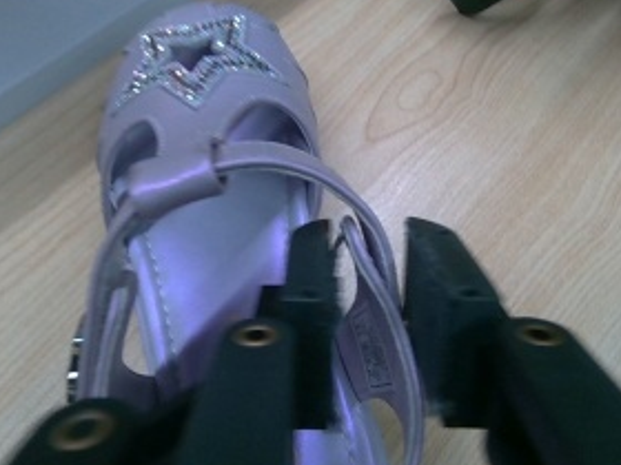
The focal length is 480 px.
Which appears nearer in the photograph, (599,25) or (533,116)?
(533,116)

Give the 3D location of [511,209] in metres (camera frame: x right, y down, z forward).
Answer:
(0.070, -0.008, 0.167)

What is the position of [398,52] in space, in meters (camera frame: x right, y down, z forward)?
(0.037, -0.076, 0.201)

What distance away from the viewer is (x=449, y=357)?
78mm

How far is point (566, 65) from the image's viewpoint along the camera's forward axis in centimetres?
19.8

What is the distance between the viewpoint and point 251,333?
0.07 metres

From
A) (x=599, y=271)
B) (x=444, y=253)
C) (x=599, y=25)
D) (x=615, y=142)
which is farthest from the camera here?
(x=599, y=25)

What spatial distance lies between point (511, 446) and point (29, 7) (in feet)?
0.77

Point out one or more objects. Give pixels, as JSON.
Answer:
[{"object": "thin side strap", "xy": [380, 288]}, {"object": "sandal", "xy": [205, 222]}]

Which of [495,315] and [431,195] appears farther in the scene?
[431,195]

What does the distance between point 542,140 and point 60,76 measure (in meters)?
0.19

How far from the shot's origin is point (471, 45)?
0.20m

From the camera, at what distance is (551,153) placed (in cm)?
17.8

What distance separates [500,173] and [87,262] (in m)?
0.15

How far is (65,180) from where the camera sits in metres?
0.17

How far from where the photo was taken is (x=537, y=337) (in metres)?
0.07

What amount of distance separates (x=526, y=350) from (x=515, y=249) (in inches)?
4.06

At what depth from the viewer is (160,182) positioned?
8.2 centimetres
